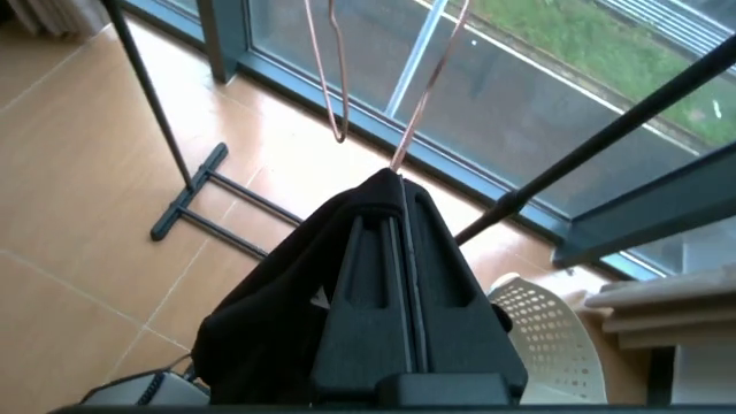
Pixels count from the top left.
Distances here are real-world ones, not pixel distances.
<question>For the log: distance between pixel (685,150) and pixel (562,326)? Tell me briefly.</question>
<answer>The distance is about 23.9 in.</answer>
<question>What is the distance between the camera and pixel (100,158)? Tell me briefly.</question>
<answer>It's 48.3 in away.</answer>
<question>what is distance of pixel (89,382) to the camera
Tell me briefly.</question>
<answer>39.2 in, roughly.</answer>
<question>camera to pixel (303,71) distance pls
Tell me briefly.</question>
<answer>Roughly 56.8 in from the viewpoint.</answer>
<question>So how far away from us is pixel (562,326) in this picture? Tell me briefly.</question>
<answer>About 43.0 in.</answer>
